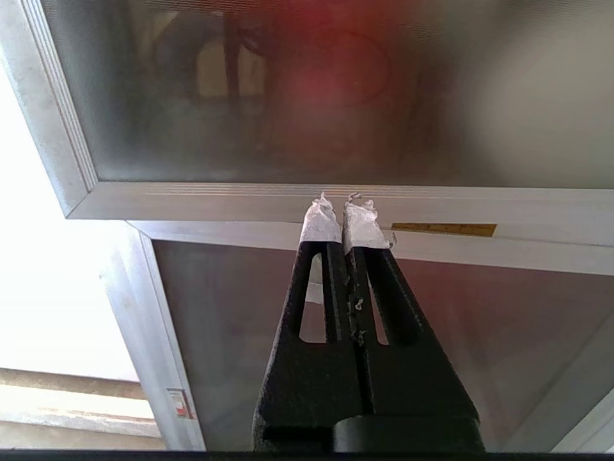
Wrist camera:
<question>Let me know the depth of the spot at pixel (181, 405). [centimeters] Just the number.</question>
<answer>59.8</answer>
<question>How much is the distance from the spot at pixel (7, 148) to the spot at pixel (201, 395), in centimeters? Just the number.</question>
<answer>46.2</answer>
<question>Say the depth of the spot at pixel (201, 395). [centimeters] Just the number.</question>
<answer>57.7</answer>
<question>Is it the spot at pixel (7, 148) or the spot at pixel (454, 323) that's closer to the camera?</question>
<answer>spot at pixel (454, 323)</answer>
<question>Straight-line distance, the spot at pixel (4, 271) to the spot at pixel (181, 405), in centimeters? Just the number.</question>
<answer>47.2</answer>
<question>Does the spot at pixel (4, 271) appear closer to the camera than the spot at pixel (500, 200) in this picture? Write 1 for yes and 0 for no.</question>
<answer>0</answer>
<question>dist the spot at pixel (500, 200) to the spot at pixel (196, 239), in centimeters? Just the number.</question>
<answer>27.5</answer>
